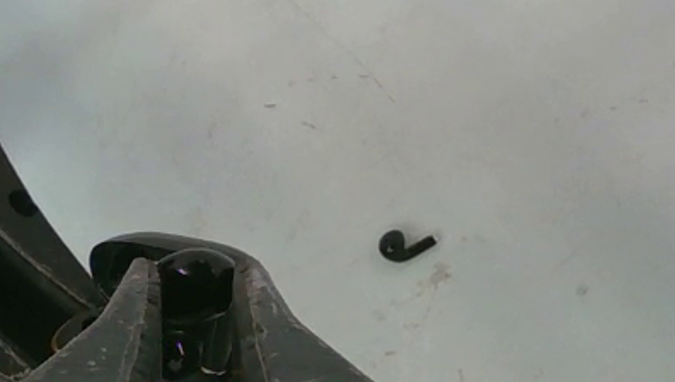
> Of pixel (244, 321) and pixel (548, 28), which lies nearer to the camera?
pixel (244, 321)
> What depth does the camera see pixel (375, 251) at? No need to be exact. Spell it out.
seventeen inches
> If I'm looking through this camera, how far away is pixel (650, 174)? No need to be exact. Spell it out.
seventeen inches
> Could you estimate how far pixel (461, 278) is from the camera? No need to be exact. Spell it out.
sixteen inches
> please estimate depth for pixel (123, 167)
No need to be exact. Spell it out.
nineteen inches
> Distance between pixel (611, 67) and pixel (244, 321) please
No need to be exact. Spell it out.
sixteen inches
> how far away is pixel (611, 67) from the camera in this shot
No need to be exact. Spell it out.
eighteen inches
